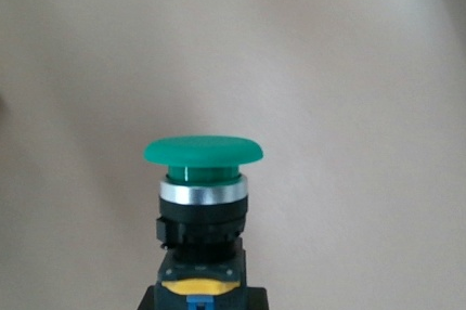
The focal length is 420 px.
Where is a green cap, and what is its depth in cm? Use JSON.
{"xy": [198, 159], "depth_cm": 12.5}
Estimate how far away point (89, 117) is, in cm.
41.8
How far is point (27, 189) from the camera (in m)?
0.420
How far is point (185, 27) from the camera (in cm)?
41.6
